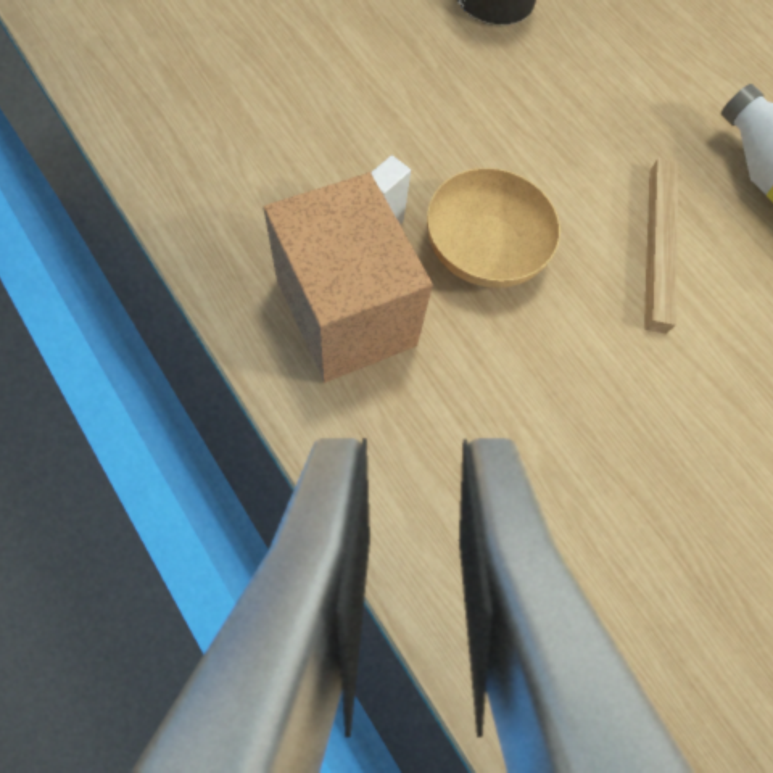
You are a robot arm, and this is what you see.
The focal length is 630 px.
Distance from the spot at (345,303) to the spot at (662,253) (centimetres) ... 25.9
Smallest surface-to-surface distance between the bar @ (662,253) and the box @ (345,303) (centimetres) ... 16.8
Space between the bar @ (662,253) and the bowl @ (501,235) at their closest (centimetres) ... 7.7
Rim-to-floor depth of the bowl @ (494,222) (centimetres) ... 2.8
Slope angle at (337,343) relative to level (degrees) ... 90
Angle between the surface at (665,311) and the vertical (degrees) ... 90
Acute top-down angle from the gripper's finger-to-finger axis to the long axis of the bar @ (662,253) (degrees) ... 80
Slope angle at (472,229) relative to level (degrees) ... 0
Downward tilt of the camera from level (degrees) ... 68
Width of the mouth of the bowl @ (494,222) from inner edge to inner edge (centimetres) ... 9.3
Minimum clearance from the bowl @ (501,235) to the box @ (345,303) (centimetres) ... 3.6
